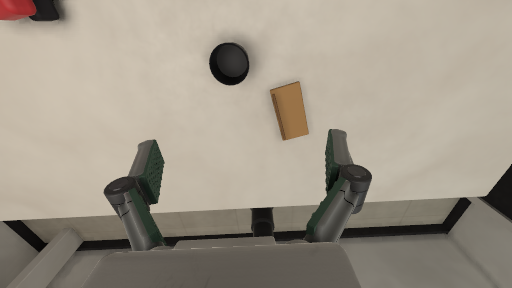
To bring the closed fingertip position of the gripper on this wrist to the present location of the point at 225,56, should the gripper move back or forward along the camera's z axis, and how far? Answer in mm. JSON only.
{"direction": "forward", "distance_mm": 348}

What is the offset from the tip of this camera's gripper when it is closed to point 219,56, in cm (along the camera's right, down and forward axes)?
(-8.8, -23.9, 34.8)

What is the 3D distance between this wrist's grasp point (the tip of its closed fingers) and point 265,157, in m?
0.529

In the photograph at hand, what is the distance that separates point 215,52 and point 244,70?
101mm

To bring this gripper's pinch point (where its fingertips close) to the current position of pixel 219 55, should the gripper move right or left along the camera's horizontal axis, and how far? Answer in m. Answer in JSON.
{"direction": "left", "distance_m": 0.088}

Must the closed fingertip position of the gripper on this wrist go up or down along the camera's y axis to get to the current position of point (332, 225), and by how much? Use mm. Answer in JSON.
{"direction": "down", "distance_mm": 34}

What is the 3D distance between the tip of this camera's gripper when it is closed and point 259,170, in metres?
0.565

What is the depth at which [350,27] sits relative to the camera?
479mm

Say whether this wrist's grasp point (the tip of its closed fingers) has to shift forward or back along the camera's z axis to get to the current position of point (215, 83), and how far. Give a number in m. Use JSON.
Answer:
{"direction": "forward", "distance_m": 0.388}

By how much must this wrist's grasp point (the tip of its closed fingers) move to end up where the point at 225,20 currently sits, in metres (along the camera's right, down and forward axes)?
(-0.065, -0.311, 0.309)

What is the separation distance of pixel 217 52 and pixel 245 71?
3.41 inches

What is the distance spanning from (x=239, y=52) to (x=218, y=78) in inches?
3.98

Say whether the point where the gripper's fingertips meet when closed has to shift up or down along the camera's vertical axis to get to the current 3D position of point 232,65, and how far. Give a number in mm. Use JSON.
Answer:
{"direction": "up", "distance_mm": 219}

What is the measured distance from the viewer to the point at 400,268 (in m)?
1.806

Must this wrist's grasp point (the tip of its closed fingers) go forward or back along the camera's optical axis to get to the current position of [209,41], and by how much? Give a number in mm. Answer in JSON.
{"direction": "forward", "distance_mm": 332}

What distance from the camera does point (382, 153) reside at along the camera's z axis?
2.235 feet

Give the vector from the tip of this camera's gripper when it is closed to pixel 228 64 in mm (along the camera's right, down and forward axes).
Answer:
(-65, -221, 358)

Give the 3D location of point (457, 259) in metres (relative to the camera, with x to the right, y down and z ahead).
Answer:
(1.988, 1.140, 1.844)

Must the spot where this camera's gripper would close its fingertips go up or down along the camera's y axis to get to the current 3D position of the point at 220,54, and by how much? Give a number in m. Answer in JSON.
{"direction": "up", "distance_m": 0.243}

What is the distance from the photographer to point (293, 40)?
49.2 centimetres
